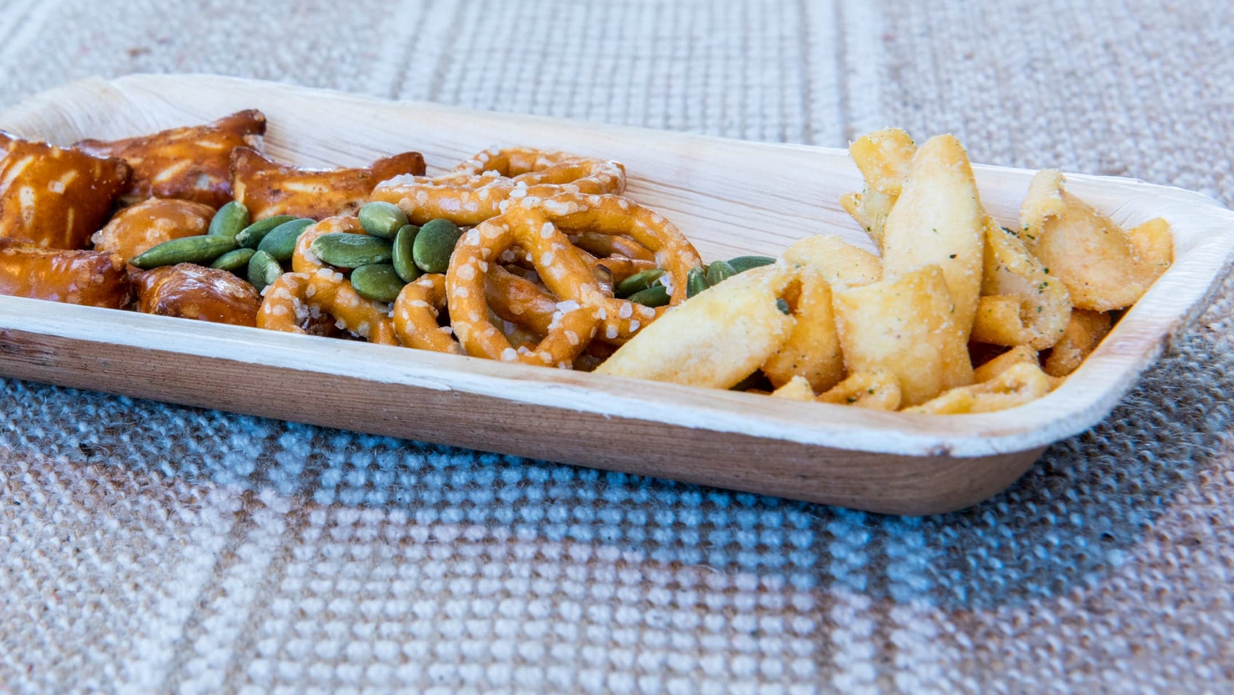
How far does the mini pretzel twist @ [500, 185] extend at its longest in inches?
=> around 1.6 in
Tell me the actual length of the green pumpkin seed @ [184, 251]. [inches]
=> around 0.7 in
Depth of the mini pretzel twist @ [500, 185] from the viewer in inches?
=> around 10.8 in
Measure the mini pretzel twist @ [500, 185] to the green pumpkin seed @ [184, 251], straight line. [inches]
=> around 2.1 in
